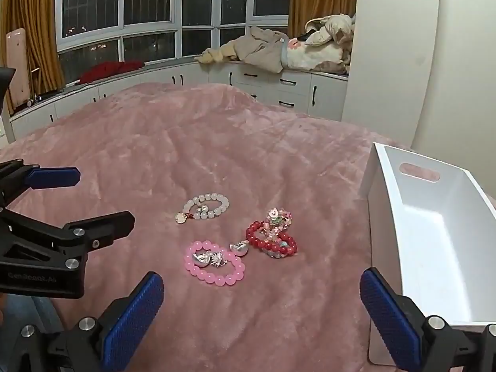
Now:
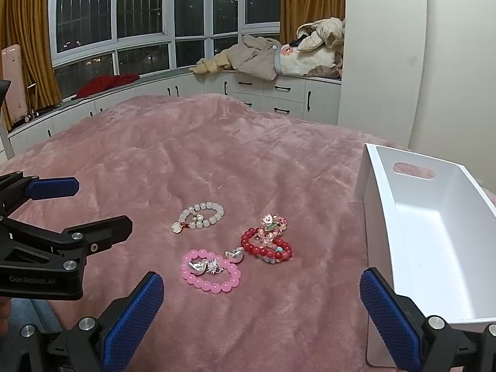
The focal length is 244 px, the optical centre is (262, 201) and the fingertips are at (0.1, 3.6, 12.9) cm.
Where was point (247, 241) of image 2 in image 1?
[252, 234]
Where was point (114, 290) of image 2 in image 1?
[115, 280]
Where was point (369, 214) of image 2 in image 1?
[373, 212]
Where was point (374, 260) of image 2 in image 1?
[378, 259]
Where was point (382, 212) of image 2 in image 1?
[391, 212]
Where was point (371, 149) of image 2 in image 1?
[379, 149]
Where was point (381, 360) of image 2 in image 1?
[381, 358]
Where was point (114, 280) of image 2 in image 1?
[115, 269]
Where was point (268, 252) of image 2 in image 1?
[273, 247]
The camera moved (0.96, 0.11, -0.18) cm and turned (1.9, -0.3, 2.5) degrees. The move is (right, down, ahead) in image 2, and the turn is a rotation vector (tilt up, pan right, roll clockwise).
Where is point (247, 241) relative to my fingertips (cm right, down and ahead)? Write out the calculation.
Same point in image 1: (252, 234)
Lens distortion: small
Corrected for the turn = (252, 234) rotated by (-1.9, 0.3, -2.5) degrees = (255, 243)
Parallax in x = 255 - 247 = 8 px, too small to triangulate
Depth ≈ 32.0 cm
Right of the camera = (x - centre x) × depth / focal length = (247 - 262) × 32.0 / 244 = -2.0 cm
Down from the camera = (y - centre y) × depth / focal length = (241 - 201) × 32.0 / 244 = 5.2 cm
From the fingertips = (right, down, depth) - fingertips = (-2.0, 5.2, 32.0) - (0.1, 3.6, 12.9) = (-2.1, 1.6, 19.1) cm
Would the fingertips close on that exact spot? no
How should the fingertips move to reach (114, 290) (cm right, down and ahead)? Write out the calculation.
Same point in image 1: (115, 280)
Lens distortion: too large to triangulate
Depth ≈ 24.7 cm
Right of the camera ≈ -18.4 cm
Down from the camera ≈ 11.1 cm
From the fingertips = (right, down, depth) - fingertips = (-18.4, 11.1, 24.7) - (0.1, 3.6, 12.9) = (-18.5, 7.5, 11.8) cm
Would the fingertips close on that exact spot? no
